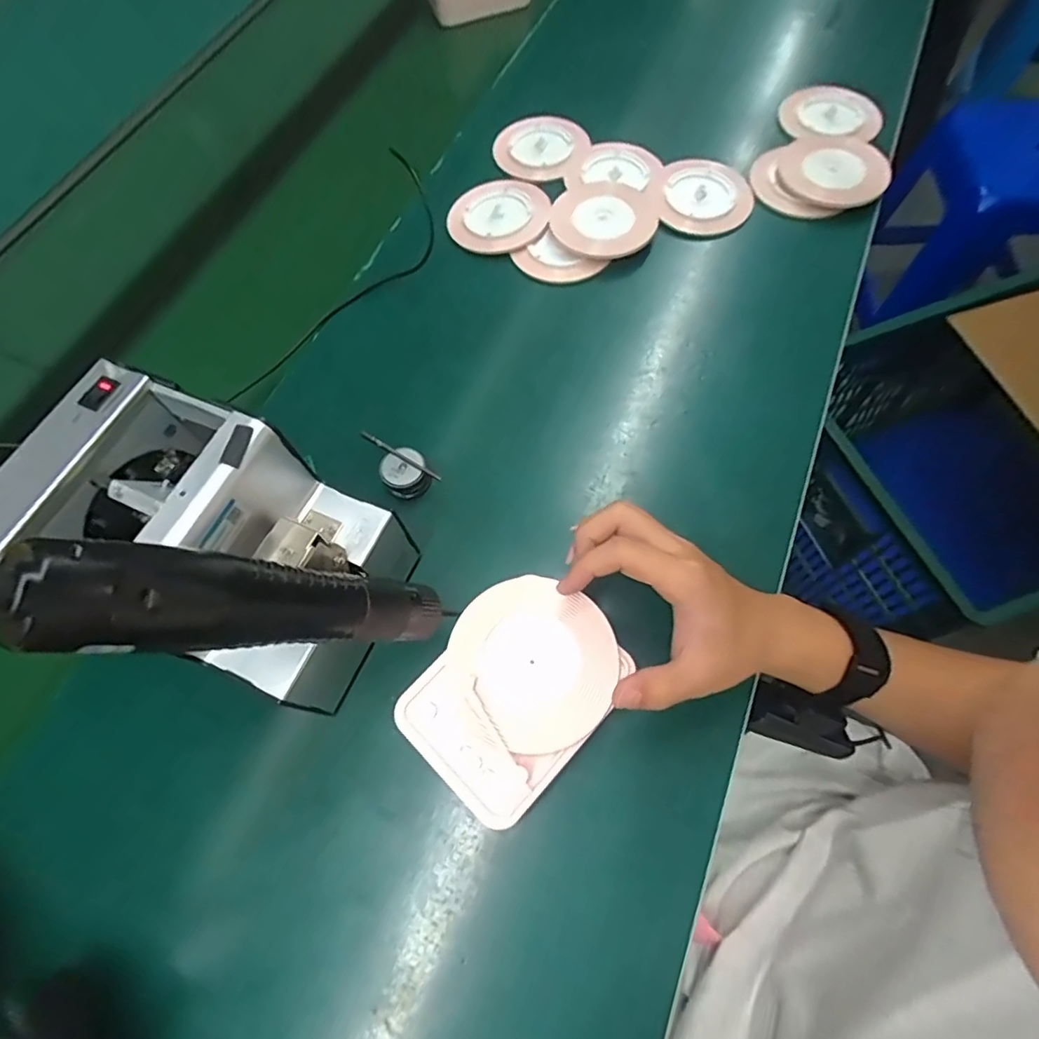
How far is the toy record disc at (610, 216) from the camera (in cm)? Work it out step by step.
Edges: (548, 220), (658, 220)
Physical size ≈ 10.7 cm
Apparent size = 658 - 548 = 110 px
Focal length ≈ 550 px
Depth = focal length × physical size / apparent size = 550 × 10.7 / 110 = 53.5 cm
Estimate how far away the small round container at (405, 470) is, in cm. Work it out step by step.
Edges: (405, 446), (405, 500)
Physical size ≈ 4.3 cm
Apparent size = 500 - 446 = 54 px
Depth = focal length × physical size / apparent size = 550 × 4.3 / 54 = 43.8 cm
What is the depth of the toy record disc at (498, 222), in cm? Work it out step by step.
Edges: (446, 217), (549, 217)
Physical size ≈ 10.2 cm
Apparent size = 549 - 446 = 103 px
Depth = focal length × physical size / apparent size = 550 × 10.2 / 103 = 54.5 cm
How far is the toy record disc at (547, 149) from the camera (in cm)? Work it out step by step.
Edges: (492, 147), (590, 146)
Physical size ≈ 10.6 cm
Apparent size = √((590 - 492)² + (147 - 146)²) = 98 px
Depth = focal length × physical size / apparent size = 550 × 10.6 / 98 = 59.5 cm
